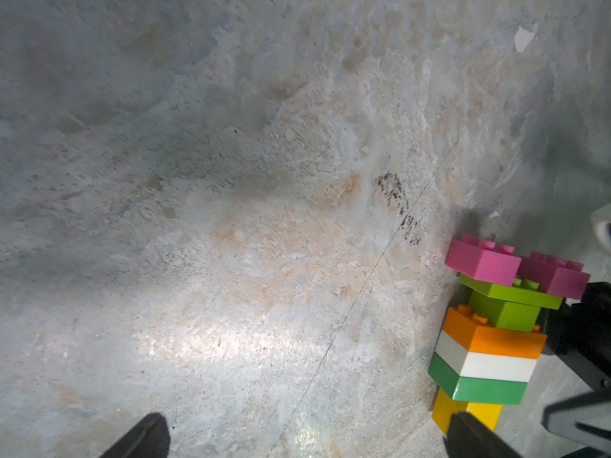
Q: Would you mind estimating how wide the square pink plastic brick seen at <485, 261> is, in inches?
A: A gripper closing on the square pink plastic brick seen at <485, 261> needs an opening of about 1.1 in.
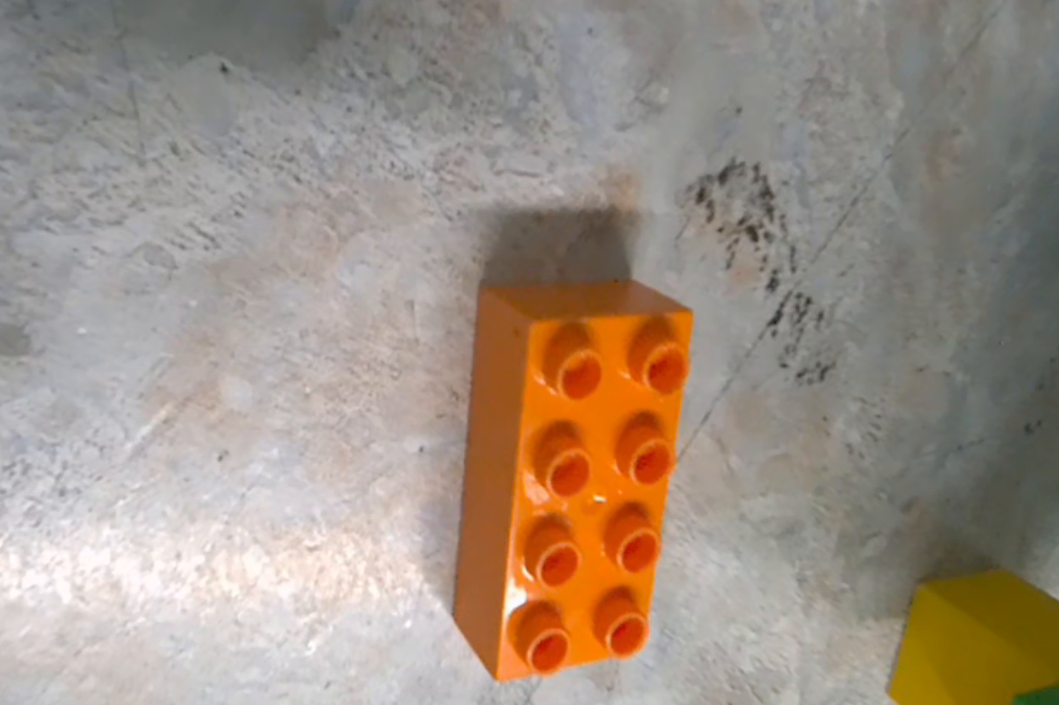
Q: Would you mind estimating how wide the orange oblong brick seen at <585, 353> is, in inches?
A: A gripper closing on the orange oblong brick seen at <585, 353> needs an opening of about 1.4 in.
